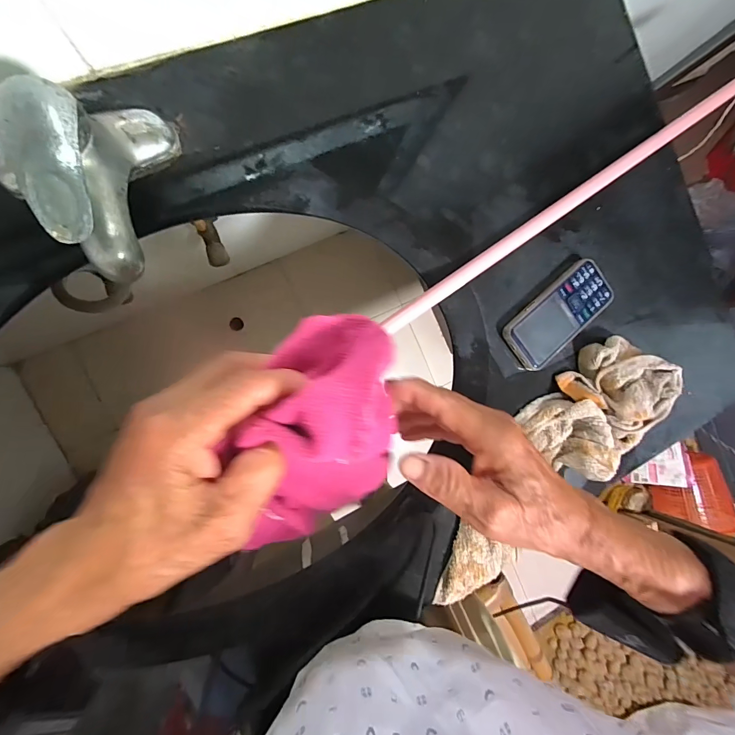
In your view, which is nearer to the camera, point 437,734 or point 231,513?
point 231,513

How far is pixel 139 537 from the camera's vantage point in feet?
0.49

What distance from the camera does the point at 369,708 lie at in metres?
0.23

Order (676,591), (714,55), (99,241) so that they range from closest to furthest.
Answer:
(676,591)
(99,241)
(714,55)

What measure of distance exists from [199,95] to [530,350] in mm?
394

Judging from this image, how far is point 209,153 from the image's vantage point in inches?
12.88

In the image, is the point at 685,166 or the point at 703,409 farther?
the point at 685,166

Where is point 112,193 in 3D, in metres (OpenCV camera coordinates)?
(-0.183, -0.127, 0.271)

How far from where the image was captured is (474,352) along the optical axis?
394mm

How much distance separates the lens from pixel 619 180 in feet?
1.33

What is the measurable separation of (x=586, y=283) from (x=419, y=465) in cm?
32.4

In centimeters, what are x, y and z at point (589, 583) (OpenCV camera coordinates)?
(15.4, 14.9, 25.7)

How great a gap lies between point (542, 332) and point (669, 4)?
2.537ft

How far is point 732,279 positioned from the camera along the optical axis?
1510mm

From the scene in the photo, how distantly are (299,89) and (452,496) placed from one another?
36.7cm

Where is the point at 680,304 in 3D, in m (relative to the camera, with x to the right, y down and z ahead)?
(0.384, -0.078, 0.442)

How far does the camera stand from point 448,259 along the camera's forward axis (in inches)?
15.02

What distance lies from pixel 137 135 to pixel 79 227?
0.12 metres

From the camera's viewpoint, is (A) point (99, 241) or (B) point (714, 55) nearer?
(A) point (99, 241)

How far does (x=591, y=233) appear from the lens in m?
0.41

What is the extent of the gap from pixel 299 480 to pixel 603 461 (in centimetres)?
32.7

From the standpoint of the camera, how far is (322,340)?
0.661 ft

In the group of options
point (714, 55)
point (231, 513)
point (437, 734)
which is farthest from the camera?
point (714, 55)
